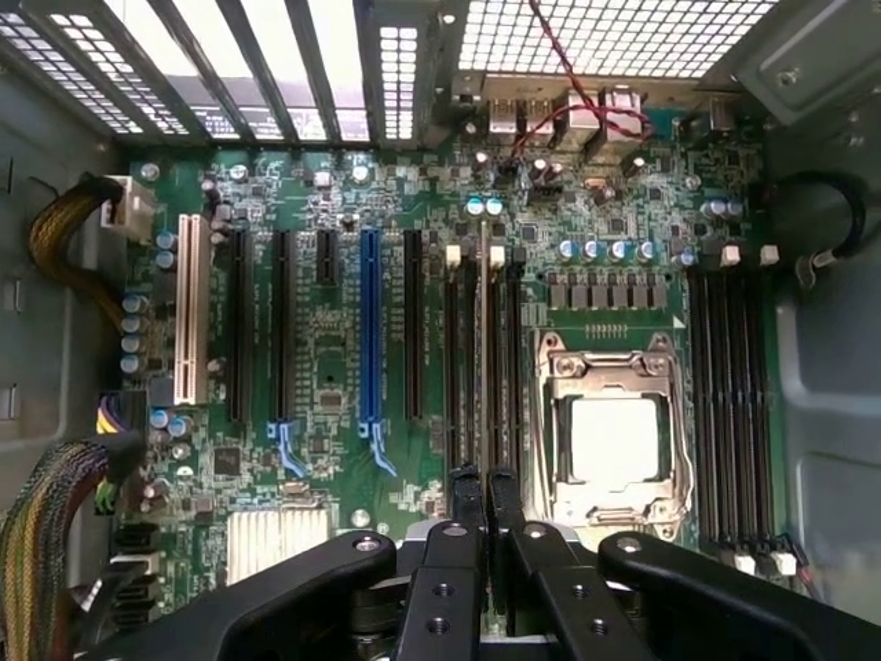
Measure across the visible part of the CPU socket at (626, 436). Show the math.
True size ≈ 7.6 cm
Endpoints: (534, 436), (685, 437)
Size in pixels = √((685 - 534)² + (437 - 436)²) = 151 px
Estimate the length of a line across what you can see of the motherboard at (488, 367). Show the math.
True size ≈ 31.8 cm
Endpoints: (125, 382), (772, 356)
Size in pixels = √((772 - 125)² + (382 - 356)²) = 648 px
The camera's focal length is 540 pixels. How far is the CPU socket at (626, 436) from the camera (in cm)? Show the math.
Distance = focal length × true size / size in pixels = 540 × 7.6 / 151 = 27.2 cm
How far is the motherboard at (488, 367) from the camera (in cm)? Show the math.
Distance = focal length × true size / size in pixels = 540 × 31.8 / 648 = 26.5 cm
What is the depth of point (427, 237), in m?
0.267
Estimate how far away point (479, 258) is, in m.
0.250
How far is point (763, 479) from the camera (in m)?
0.266
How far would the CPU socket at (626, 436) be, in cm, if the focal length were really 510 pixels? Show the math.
Distance = focal length × true size / size in pixels = 510 × 7.6 / 151 = 25.7 cm
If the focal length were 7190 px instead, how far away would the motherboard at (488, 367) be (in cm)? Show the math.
Distance = focal length × true size / size in pixels = 7190 × 31.8 / 648 = 352.8 cm
